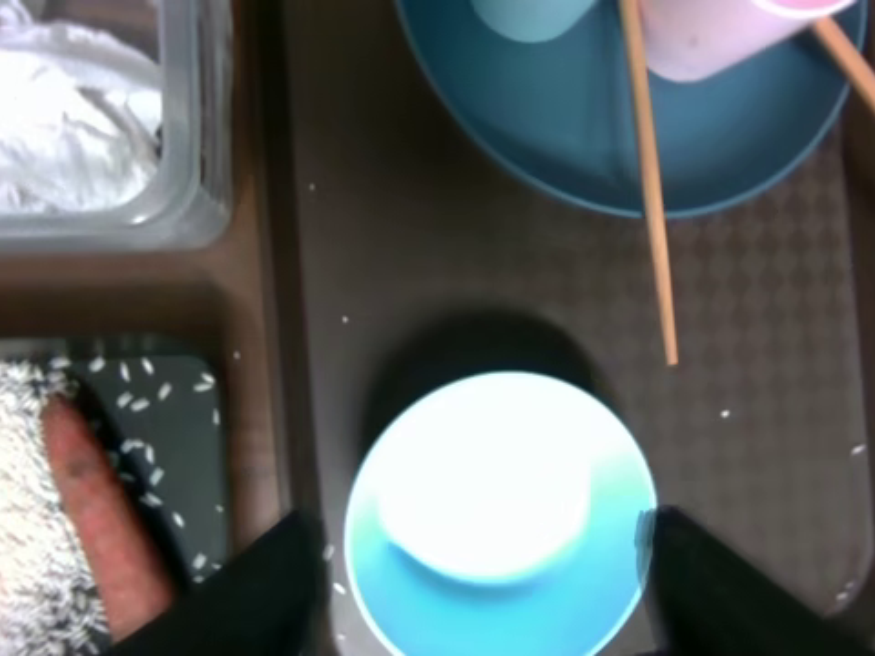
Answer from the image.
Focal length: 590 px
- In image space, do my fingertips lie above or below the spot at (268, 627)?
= above
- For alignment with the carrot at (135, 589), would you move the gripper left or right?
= left
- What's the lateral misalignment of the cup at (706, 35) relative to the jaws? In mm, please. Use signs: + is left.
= -88
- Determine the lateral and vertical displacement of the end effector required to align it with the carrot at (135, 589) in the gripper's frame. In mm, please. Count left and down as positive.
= (129, 113)
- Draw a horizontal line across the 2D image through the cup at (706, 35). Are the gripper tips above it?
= no
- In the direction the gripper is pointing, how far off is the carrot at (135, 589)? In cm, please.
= 8
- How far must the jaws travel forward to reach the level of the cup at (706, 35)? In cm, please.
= 18
